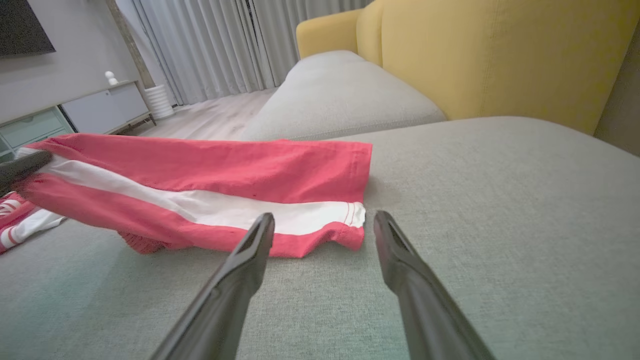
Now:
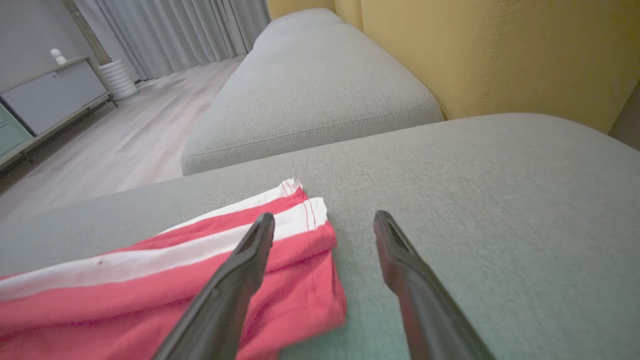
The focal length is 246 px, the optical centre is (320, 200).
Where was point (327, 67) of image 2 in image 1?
[355, 89]
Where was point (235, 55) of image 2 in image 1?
[264, 88]
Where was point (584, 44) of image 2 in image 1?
[555, 68]
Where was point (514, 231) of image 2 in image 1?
[487, 162]
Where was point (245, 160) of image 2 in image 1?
hidden
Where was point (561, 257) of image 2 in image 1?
[515, 172]
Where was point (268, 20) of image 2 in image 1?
[296, 60]
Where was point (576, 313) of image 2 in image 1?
[520, 192]
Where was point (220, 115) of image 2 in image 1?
[269, 119]
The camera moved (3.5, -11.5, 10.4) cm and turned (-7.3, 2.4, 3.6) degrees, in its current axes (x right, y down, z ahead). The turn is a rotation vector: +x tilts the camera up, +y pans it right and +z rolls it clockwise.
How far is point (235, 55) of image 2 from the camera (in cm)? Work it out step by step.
Same point in image 1: (264, 88)
Lens distortion: small
With the camera's turn undone = (264, 88) rotated by (7.3, -2.4, -3.6) degrees = (240, 51)
Disparity in x = 240 - 235 = 5 px, too small to triangulate
Depth by eye ~ 314.7 cm
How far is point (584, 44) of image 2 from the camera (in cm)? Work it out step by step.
Same point in image 1: (555, 68)
Lens distortion: too large to triangulate
Depth by eye ~ 33.8 cm
